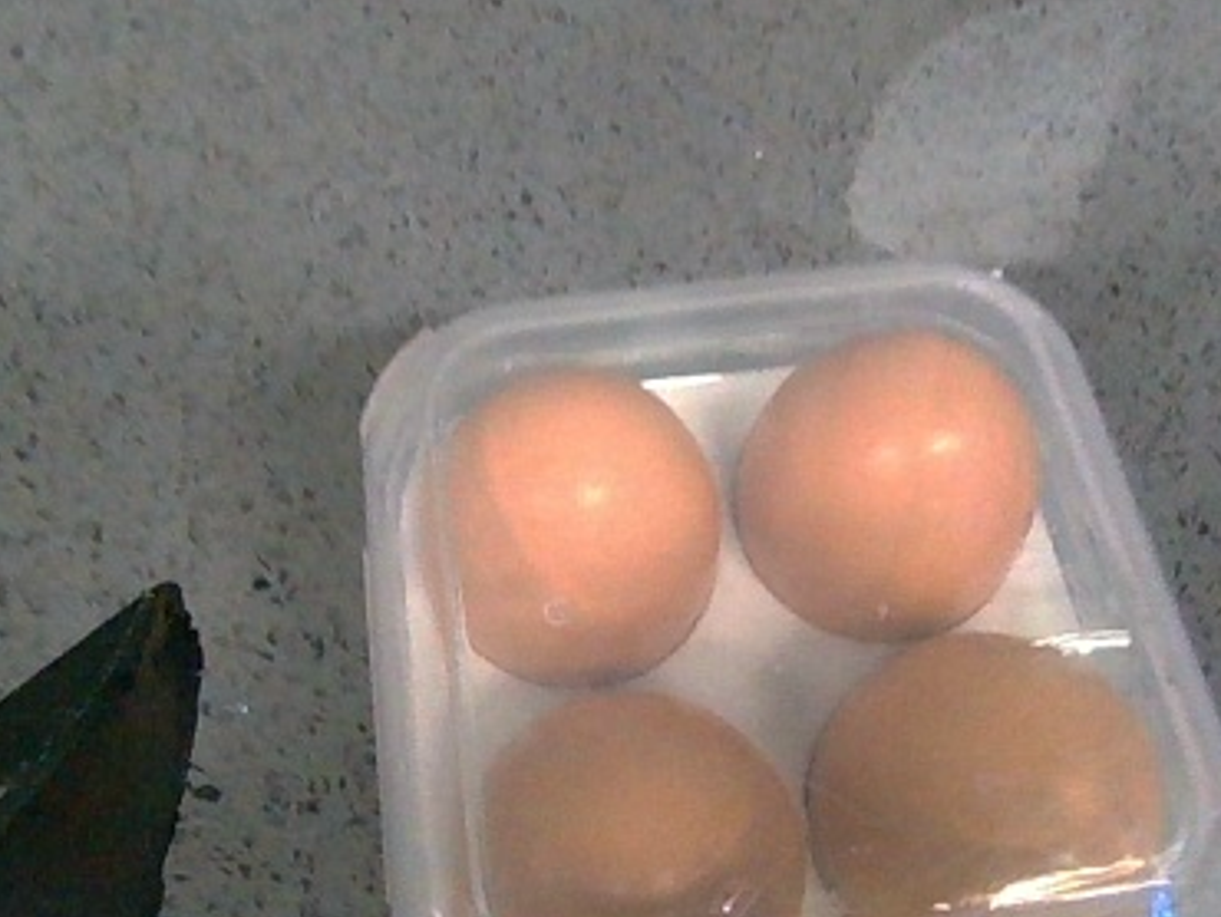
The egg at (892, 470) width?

4.0 cm

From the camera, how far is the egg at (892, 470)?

17.4 cm

